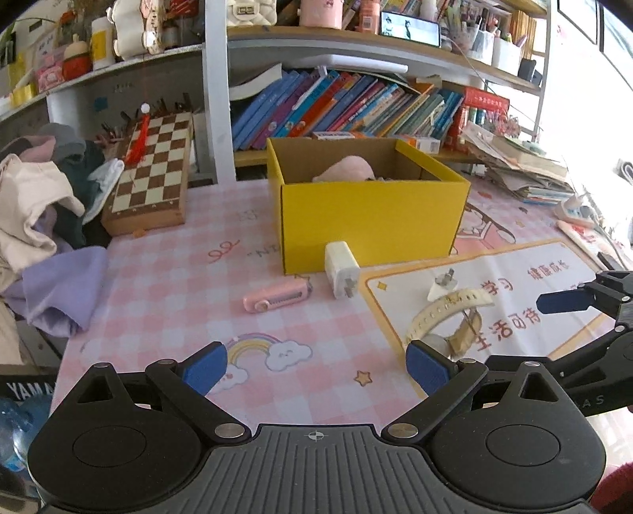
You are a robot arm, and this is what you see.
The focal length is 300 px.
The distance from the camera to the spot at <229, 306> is 31.9 centimetres.
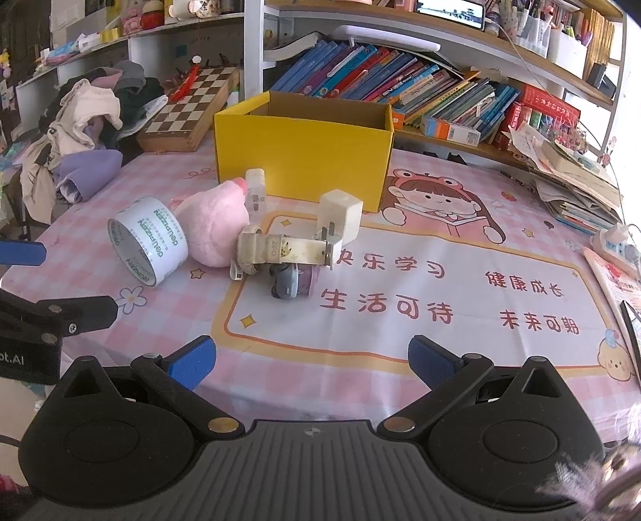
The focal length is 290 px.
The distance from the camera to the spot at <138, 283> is 28.3 centimetres.
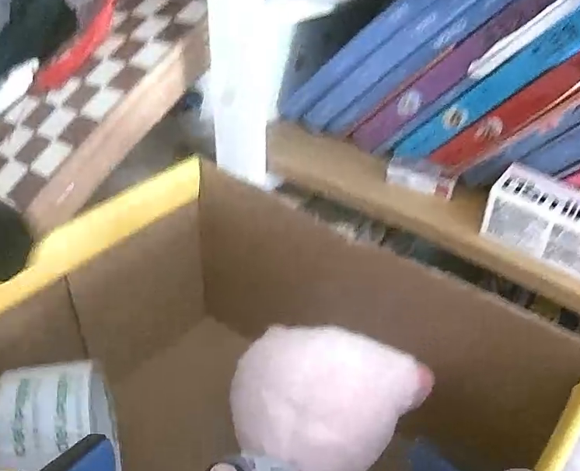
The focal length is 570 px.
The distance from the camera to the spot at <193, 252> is 35.5 centimetres.
